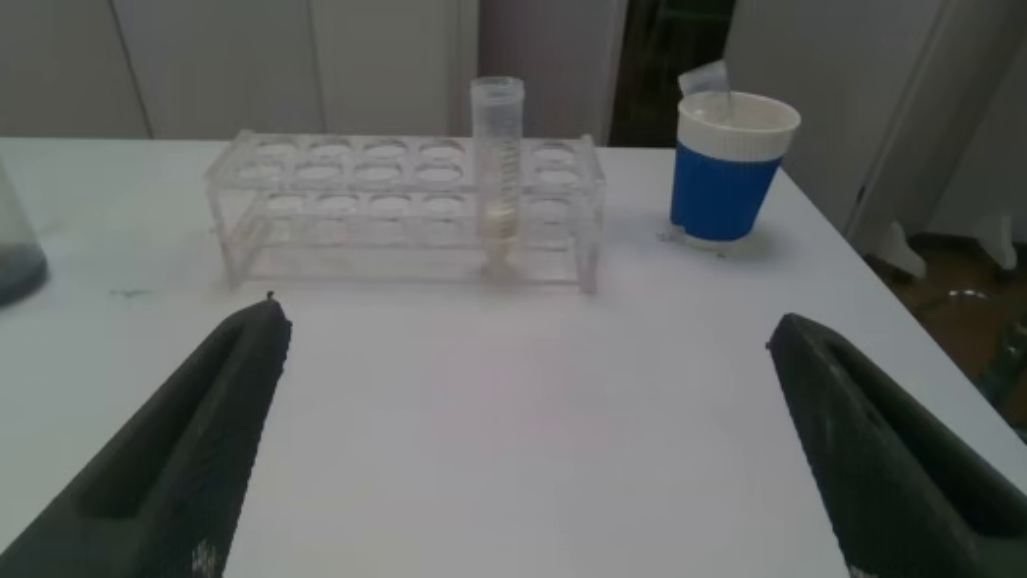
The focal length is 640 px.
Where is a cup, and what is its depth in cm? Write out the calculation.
Position in the image: (737, 124)
Opposite edges: (728, 245), (742, 92)
Span in pixels = sqrt((742 - 728)**2 + (245 - 92)**2) = 154 px
Real span ~ 10.4 cm
Distance from the camera = focal length * real span / span in pixels = 640 * 10.4 / 154 = 43.2 cm
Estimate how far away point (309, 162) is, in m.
0.415
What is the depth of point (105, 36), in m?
1.268
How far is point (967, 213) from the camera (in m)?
1.783
